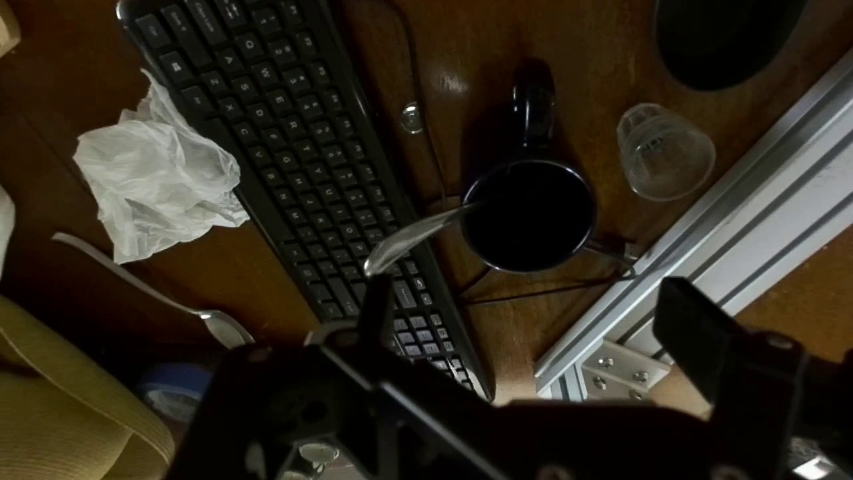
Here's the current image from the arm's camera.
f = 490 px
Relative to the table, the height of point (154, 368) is 2.7 centimeters.
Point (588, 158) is 0.0 centimeters above the table.
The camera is 34.2 centimeters above the table.
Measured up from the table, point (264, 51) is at 2.7 centimeters.
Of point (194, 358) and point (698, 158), point (698, 158) is higher.
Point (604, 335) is 3.0 centimeters above the table.
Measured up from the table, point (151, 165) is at 1.7 centimeters.
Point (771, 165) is 3.0 centimeters above the table.
